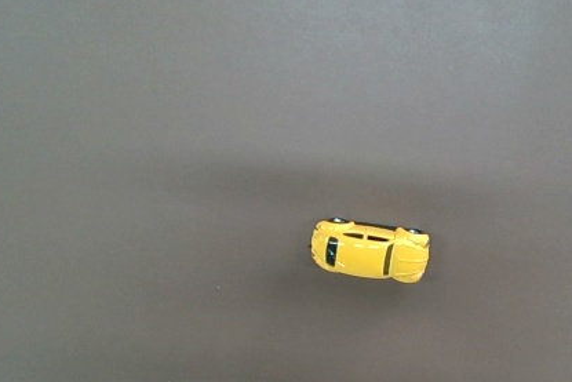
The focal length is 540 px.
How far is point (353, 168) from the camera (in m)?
0.480
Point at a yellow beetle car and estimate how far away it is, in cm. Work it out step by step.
Pixel: (345, 247)
Opposite edges: (312, 242), (428, 258)
Size in the image = sqrt((428 - 312)**2 + (258 - 242)**2) = 117 px
Physical size ~ 10.4 cm
Depth = focal length * physical size / size in the image = 540 * 10.4 / 117 = 48.0 cm
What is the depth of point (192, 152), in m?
0.480
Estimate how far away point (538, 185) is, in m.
0.478
